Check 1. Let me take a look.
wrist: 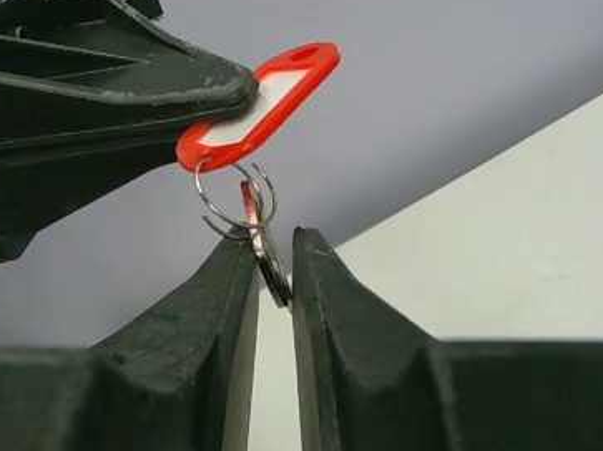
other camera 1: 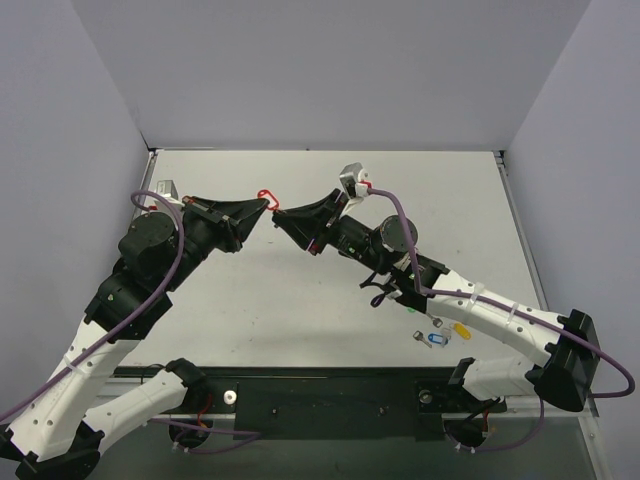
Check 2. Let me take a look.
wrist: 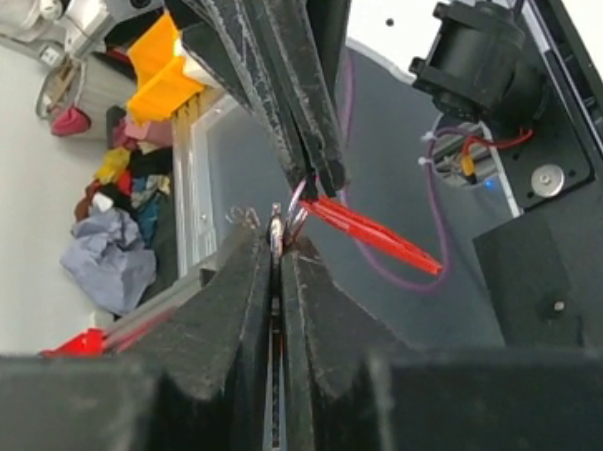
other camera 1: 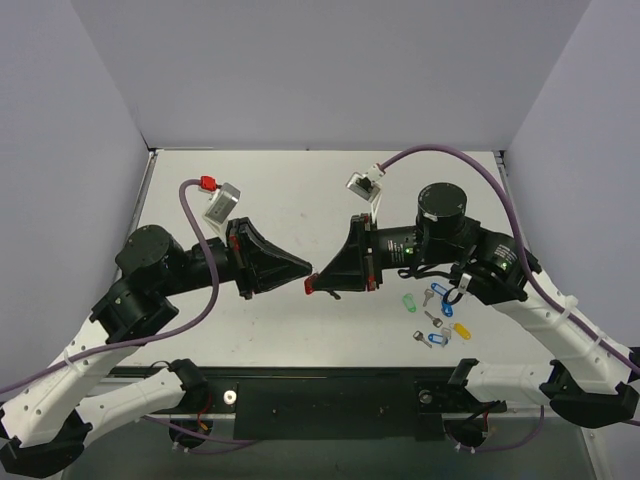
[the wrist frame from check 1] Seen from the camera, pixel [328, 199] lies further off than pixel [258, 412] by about 15.1 centimetres.
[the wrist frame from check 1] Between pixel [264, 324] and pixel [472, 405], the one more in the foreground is pixel [472, 405].
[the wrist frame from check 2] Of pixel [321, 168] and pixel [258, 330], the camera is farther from pixel [321, 168].
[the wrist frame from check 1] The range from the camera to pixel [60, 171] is 15.7 centimetres.
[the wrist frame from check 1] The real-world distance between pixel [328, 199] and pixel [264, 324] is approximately 16.6 centimetres.
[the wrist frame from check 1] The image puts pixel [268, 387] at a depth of 64.1 centimetres.
